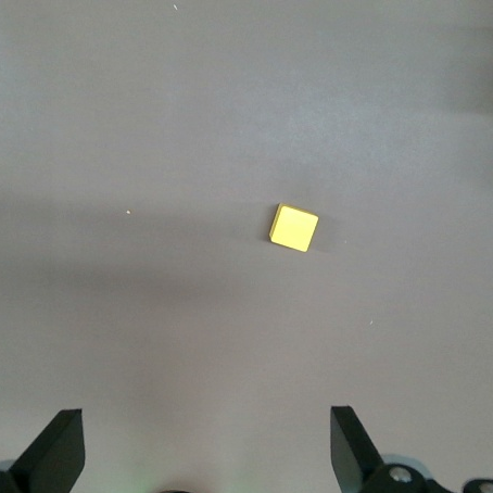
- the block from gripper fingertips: 16.1 in
